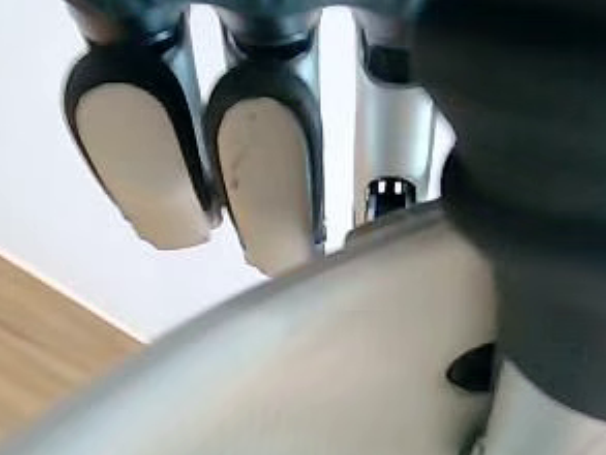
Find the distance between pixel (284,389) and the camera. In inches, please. 2.7 inches.
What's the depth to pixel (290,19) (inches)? 2.8 inches.
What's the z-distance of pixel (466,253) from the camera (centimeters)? 6.1 centimeters.
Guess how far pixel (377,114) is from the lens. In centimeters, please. 9.8 centimeters.
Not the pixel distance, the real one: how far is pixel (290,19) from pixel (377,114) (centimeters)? 3.1 centimeters.
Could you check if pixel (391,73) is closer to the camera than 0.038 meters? No.
